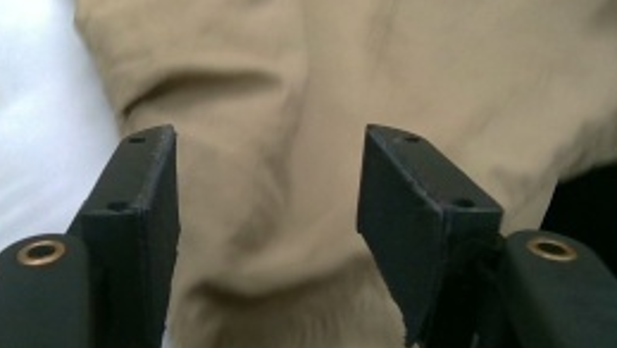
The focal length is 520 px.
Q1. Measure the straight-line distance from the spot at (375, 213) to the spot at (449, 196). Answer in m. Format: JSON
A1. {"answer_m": 0.022}

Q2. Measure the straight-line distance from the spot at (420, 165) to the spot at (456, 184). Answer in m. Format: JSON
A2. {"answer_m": 0.008}

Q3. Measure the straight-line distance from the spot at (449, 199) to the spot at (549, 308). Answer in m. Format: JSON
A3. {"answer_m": 0.022}

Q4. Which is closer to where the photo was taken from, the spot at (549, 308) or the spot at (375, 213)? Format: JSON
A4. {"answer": "spot at (549, 308)"}

